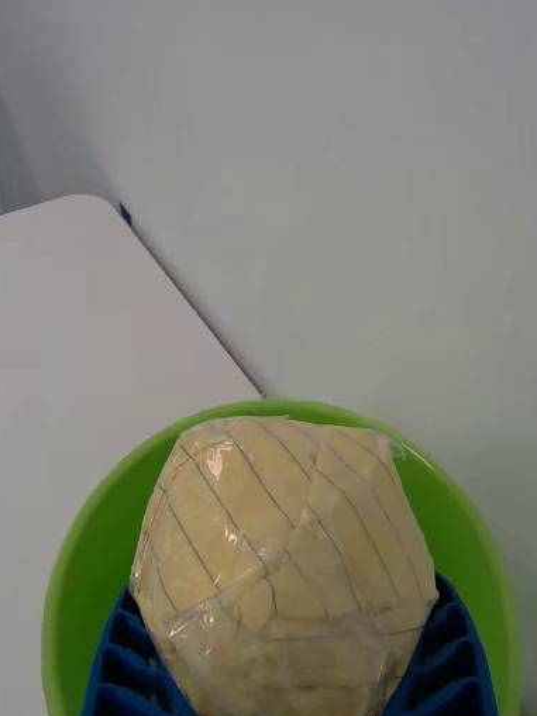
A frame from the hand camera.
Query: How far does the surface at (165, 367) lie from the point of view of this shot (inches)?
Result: 20.5
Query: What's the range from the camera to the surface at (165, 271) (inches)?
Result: 24.4
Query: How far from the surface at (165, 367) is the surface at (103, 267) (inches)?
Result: 5.8
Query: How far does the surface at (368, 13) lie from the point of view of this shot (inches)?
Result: 10.0
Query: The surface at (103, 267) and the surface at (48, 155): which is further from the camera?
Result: surface at (48, 155)
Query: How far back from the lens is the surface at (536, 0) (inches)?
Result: 7.6
